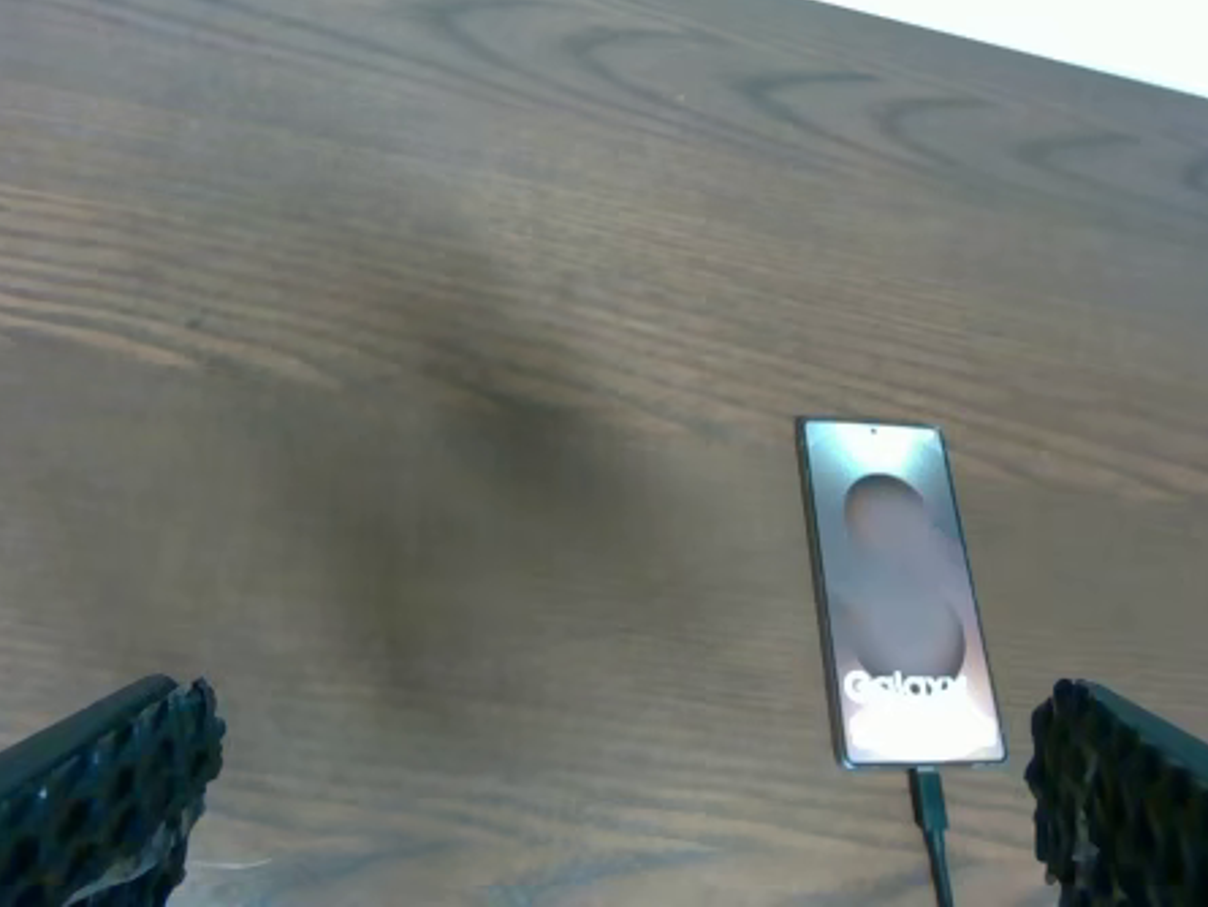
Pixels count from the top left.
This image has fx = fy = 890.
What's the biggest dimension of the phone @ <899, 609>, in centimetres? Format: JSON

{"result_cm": 15.8}

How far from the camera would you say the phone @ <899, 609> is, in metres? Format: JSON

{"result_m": 0.401}

